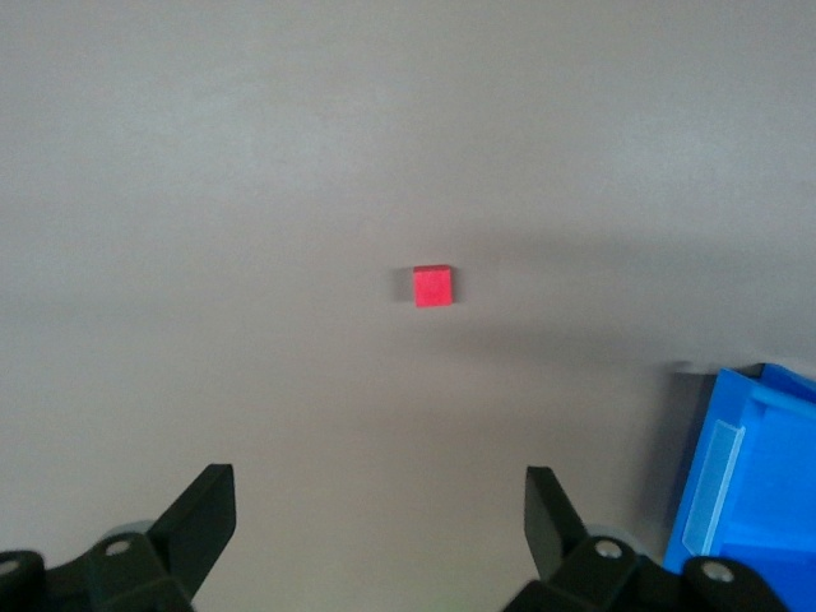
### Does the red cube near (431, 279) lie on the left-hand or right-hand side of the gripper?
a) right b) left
a

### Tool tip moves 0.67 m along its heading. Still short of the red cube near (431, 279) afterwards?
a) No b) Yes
a

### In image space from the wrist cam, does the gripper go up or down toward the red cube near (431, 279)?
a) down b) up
b

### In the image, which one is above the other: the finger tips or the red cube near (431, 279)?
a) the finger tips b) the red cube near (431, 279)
b

